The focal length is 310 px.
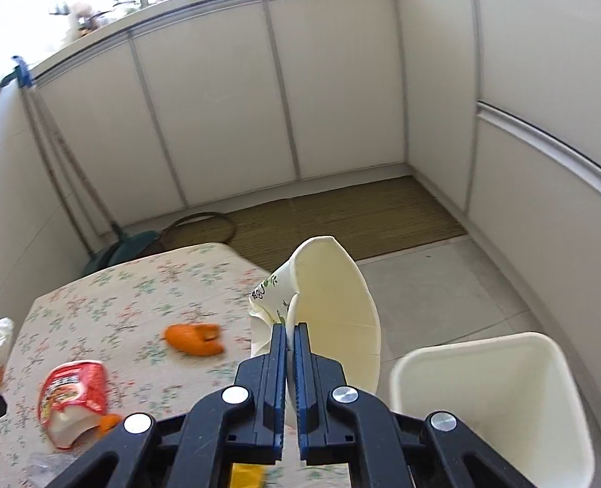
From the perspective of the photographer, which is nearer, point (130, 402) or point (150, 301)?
point (130, 402)

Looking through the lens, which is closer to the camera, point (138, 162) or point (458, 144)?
point (458, 144)

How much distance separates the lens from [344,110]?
3.084ft

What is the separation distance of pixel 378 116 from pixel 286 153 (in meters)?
0.338

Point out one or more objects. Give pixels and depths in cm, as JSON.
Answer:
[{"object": "table", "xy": [134, 298], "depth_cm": 44.4}, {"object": "larger orange peel", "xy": [195, 339], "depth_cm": 35.7}, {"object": "bowl", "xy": [73, 394], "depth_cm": 26.6}, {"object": "squashed paper cup", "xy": [337, 308], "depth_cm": 14.4}, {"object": "white bin", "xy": [499, 409], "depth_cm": 35.0}]

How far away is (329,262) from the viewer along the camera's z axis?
0.142 m

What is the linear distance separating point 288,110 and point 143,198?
0.573 meters

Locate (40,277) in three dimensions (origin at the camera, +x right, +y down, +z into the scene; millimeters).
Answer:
(-745, 86, 666)

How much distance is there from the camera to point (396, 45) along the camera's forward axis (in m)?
0.821

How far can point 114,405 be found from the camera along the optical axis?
0.305m

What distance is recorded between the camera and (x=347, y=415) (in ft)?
0.228

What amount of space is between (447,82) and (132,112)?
2.982 feet

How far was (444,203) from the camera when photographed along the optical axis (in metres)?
0.955

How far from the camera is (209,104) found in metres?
0.855

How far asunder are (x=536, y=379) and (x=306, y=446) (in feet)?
1.325

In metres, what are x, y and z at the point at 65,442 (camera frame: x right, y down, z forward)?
(-0.287, 0.240, 0.241)

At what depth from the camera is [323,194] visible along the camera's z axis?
3.717ft

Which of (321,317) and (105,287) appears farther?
(105,287)
